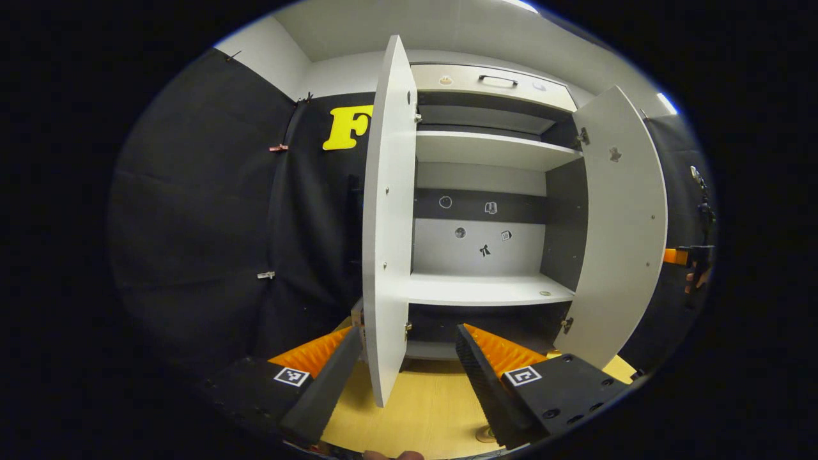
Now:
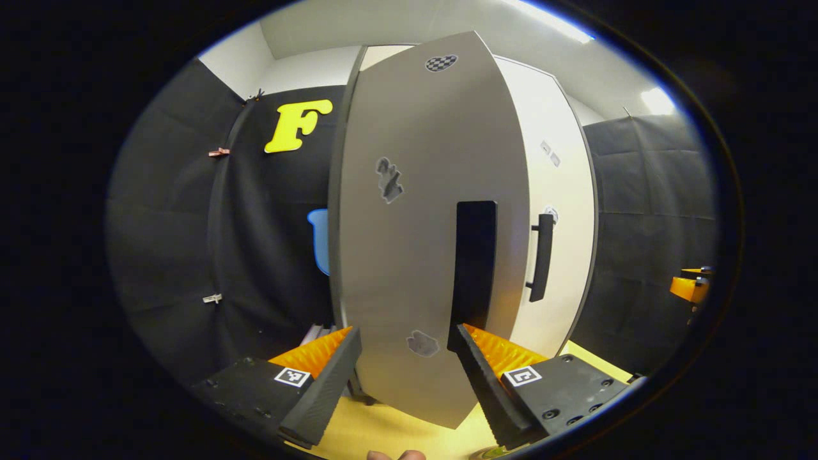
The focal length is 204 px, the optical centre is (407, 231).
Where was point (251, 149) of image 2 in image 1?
[308, 146]
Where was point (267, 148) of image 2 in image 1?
[325, 146]
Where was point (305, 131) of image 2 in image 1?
[358, 133]
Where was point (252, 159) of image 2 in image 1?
[310, 155]
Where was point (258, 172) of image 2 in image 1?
[316, 166]
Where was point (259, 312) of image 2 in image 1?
[308, 289]
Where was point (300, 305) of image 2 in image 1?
[347, 285]
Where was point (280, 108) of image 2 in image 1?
[332, 111]
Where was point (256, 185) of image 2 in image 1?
[315, 179]
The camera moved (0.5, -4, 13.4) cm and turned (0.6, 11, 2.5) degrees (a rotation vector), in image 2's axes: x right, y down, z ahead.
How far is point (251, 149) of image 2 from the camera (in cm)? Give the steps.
Match in image 1: (308, 146)
Lens distortion: too large to triangulate
Estimated depth ≈ 65.0 cm
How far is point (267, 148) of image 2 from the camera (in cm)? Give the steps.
Match in image 1: (325, 146)
Lens distortion: too large to triangulate
Estimated depth ≈ 67.7 cm
